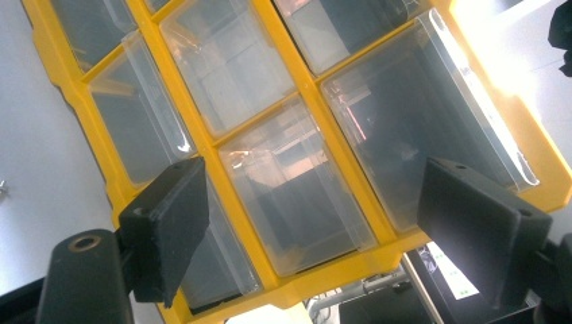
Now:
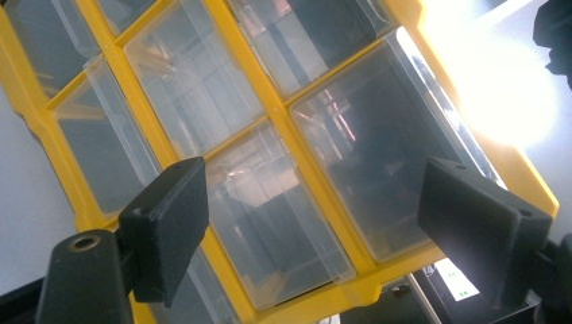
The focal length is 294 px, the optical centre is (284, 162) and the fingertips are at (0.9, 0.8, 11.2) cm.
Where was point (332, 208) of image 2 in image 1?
[359, 184]
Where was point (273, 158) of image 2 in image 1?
[304, 132]
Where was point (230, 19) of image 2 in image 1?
out of view
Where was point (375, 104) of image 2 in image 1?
[405, 83]
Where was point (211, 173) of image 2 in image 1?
[240, 147]
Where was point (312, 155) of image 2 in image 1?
[341, 132]
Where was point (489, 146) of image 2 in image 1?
[515, 126]
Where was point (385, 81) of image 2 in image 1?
[415, 61]
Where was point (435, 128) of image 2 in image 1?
[465, 109]
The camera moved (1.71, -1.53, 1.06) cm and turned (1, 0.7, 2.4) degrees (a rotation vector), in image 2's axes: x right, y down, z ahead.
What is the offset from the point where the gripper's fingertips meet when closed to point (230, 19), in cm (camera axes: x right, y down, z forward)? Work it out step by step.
Match in image 1: out of view, so can't triangulate
Estimated depth ≈ 20.4 cm
Right of the camera = (x - centre x) * depth / focal length = (230 - 284) * 20.4 / 294 = -3.7 cm
Down from the camera = (y - centre y) * depth / focal length = (19 - 162) * 20.4 / 294 = -9.9 cm
Offset = (right, down, depth) - fingertips = (-3.7, -9.9, 20.4) - (0.9, 0.8, 11.2) = (-4.6, -10.7, 9.2) cm
Between the fingers? no
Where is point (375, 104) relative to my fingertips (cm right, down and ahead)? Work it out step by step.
Match in image 1: (405, 83)
Lens distortion: small
Without the rotation = (405, 83) rotated by (-1, -0.7, -2.4) degrees = (397, 84)
Parallax in x = 397 - 375 = 22 px
Pixels from centre = 397 - 284 = 113 px
Depth = (focal length * move right - pixels from centre * move ahead) / parallax = (294 * 1.71 - 113 * 1.06) / 22 = (502.74 - 119.78) / 22 = 382.96 / 22 = 17.4 cm
Right of the camera = (x - centre x) * depth / focal length = (375 - 284) * 17.4 / 294 = 5.4 cm
Down from the camera = (y - centre y) * depth / focal length = (104 - 162) * 17.4 / 294 = -3.4 cm
Offset = (right, down, depth) - fingertips = (5.4, -3.4, 17.4) - (0.9, 0.8, 11.2) = (4.5, -4.2, 6.2) cm
Between the fingers? no
